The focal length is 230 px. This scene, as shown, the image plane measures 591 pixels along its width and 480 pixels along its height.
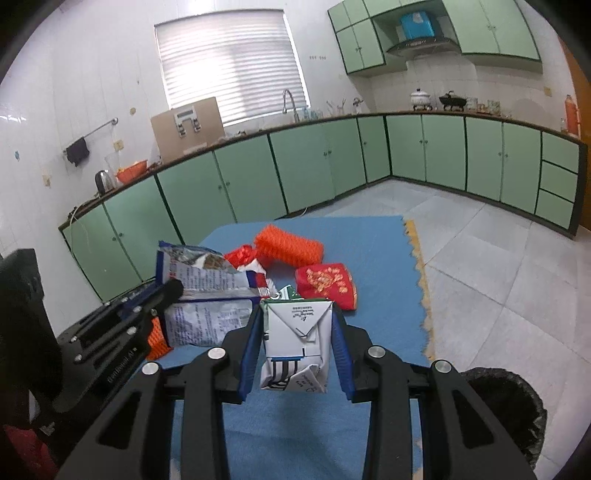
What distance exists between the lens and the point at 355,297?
0.289 meters

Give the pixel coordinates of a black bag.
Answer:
[506,406]

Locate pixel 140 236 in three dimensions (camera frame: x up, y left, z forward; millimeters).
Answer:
(113, 1106, 1334)

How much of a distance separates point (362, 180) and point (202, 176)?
1.500 meters

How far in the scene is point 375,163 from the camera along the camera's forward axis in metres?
2.143

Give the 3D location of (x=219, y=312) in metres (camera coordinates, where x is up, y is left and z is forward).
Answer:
(-0.060, 0.075, 0.209)

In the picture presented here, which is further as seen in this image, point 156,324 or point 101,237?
point 101,237

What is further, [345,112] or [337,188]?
[345,112]

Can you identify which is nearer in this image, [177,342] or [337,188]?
[177,342]

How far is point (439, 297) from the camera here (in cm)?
85.2

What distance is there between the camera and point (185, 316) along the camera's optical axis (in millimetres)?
174

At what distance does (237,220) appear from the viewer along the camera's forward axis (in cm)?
168.0

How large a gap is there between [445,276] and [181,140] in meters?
1.942

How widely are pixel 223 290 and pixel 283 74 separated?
2.485m

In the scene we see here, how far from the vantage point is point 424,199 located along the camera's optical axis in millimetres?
1740

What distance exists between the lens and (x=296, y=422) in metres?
0.180

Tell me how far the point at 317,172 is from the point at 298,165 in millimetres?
193

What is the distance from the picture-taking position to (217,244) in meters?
0.583
